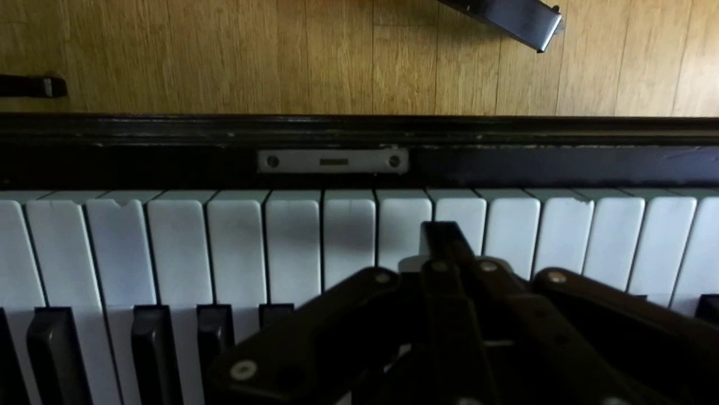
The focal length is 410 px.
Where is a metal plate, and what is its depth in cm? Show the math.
Location: (333, 161)
Endpoints: (257, 161), (408, 161)
Span in the image = 408 − 257 = 151 px
Real span ≈ 6.8 cm
Depth = focal length × real span ÷ span in the image = 410 × 6.8 ÷ 151 = 18.5 cm
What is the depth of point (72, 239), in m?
0.168
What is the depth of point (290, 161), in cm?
18.5
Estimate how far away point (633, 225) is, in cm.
18.2
